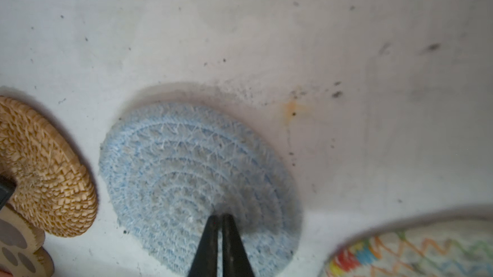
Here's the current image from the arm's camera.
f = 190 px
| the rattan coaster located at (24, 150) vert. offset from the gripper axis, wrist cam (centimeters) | 1.4 up |
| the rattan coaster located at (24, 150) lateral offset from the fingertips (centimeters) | 12.7 to the left |
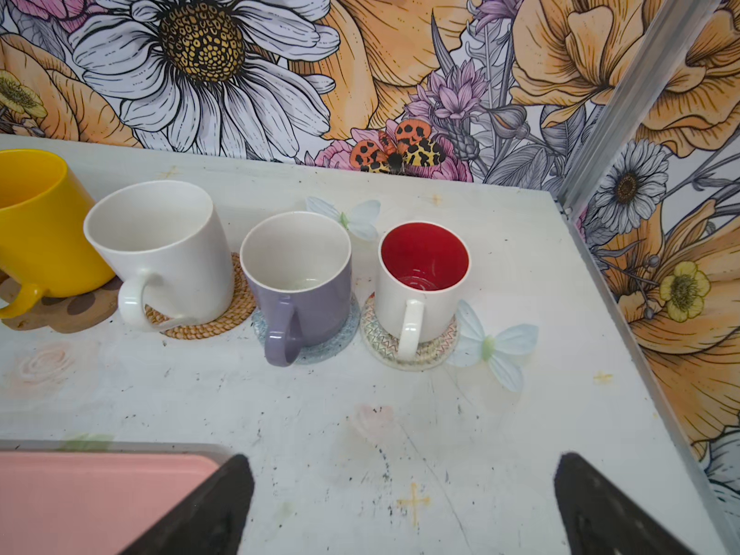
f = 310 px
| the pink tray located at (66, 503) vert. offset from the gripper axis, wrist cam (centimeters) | 12.6 down |
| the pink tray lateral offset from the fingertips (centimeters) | 22.9 to the left |
